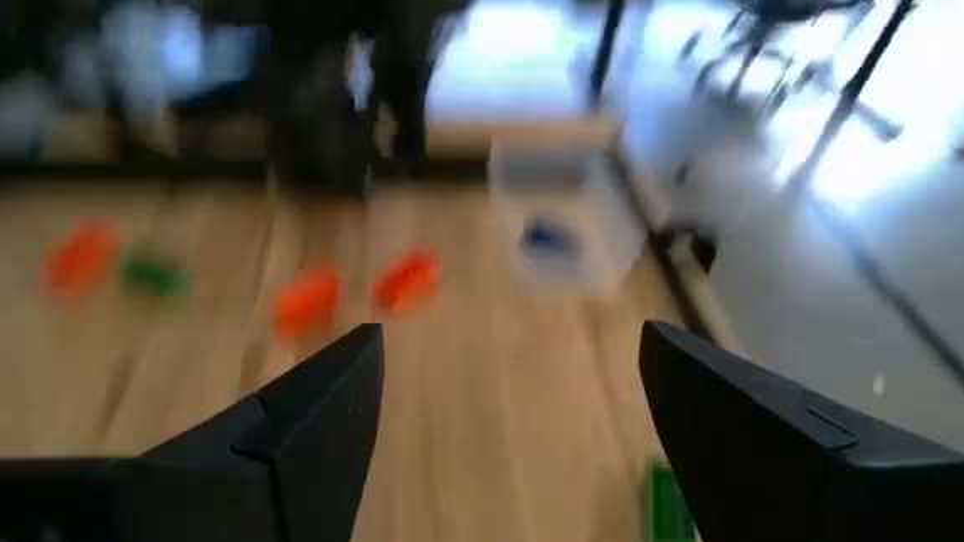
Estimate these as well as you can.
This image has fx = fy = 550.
the green block at (x=670, y=527) less than 16 cm from the end effector fingertips
=> Nope
